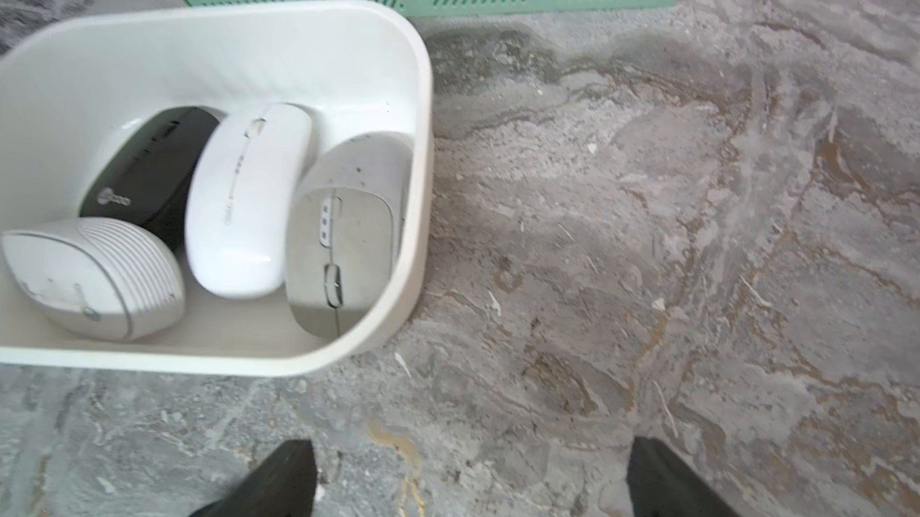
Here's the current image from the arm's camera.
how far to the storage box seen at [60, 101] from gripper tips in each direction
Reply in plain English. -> Relative to the gripper's fingertips, the storage box seen at [60, 101] is positioned 24.3 cm to the left, 4.1 cm up and 17.6 cm forward.
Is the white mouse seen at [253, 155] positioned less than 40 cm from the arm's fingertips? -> yes
